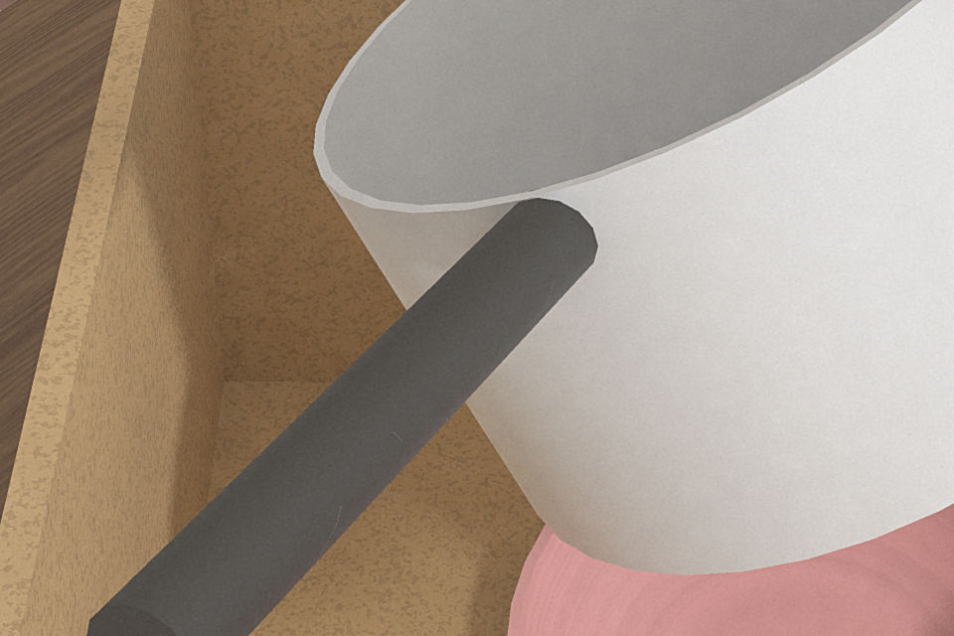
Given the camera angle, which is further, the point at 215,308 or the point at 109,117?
the point at 215,308

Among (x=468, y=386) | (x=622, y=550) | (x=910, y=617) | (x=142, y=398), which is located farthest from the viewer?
(x=142, y=398)

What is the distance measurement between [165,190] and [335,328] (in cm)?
16.1

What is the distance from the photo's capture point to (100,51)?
1.131m

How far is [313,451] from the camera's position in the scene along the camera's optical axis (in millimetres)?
458

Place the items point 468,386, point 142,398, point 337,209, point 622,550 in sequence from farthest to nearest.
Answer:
1. point 337,209
2. point 142,398
3. point 622,550
4. point 468,386

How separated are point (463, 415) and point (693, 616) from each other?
0.889ft

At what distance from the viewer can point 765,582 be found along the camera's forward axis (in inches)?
26.77

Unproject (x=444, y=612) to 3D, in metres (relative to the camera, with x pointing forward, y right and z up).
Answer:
(0.857, -0.011, -0.102)

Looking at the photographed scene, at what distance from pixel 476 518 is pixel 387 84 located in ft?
0.834

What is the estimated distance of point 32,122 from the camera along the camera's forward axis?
42.84 inches

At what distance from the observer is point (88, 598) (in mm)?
648

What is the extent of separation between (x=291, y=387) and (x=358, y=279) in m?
0.058

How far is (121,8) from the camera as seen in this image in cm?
75.5

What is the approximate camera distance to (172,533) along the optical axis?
0.807m

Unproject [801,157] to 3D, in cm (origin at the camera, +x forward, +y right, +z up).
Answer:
(53.5, 7.0, 3.5)

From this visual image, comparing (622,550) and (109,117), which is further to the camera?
(109,117)

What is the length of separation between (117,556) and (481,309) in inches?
8.84

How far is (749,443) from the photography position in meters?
0.573

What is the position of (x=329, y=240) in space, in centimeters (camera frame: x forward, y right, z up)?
(90.6, -5.4, 2.8)

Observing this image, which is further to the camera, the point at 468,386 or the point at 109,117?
the point at 109,117

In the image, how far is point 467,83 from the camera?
0.703 metres

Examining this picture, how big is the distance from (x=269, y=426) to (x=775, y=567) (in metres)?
0.297
